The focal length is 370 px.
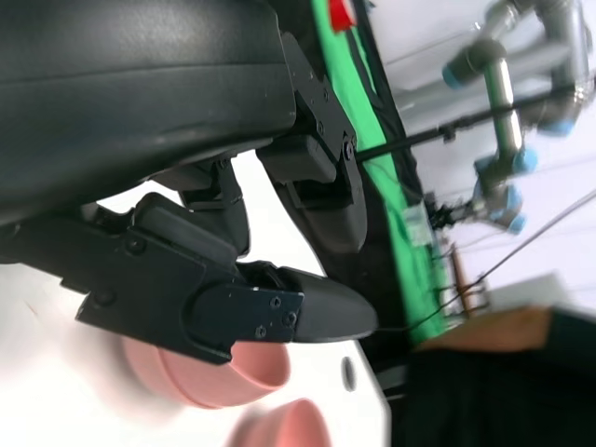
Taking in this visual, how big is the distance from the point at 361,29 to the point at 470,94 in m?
0.720

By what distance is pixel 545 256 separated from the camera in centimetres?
186.9

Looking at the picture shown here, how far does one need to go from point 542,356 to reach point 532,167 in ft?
2.105

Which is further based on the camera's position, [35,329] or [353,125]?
[353,125]

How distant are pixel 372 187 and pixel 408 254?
21.0 cm

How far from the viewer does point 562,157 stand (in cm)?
169.9

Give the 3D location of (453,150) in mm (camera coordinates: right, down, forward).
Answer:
(772, -375, 1884)

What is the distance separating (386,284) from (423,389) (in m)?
0.247

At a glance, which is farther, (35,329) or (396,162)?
(396,162)

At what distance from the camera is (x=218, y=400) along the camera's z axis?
9.11 inches

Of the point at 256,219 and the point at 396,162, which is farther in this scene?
the point at 396,162

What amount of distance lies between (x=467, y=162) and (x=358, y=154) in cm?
133.7

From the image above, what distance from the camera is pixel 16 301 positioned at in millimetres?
208

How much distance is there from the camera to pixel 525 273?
1.920 meters

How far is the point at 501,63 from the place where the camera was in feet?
3.641

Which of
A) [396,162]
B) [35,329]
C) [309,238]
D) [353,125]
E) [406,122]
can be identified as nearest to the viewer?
[35,329]

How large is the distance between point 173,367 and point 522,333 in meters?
0.736

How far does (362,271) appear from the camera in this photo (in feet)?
2.983

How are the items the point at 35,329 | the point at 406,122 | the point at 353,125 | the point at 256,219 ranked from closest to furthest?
the point at 35,329
the point at 256,219
the point at 353,125
the point at 406,122

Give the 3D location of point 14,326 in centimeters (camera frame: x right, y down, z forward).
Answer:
(-16.1, 5.7, 20.4)

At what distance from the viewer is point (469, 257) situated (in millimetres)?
1954

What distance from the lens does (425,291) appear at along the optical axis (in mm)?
1022

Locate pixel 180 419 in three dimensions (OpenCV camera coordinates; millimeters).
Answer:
(-97, 155, 290)
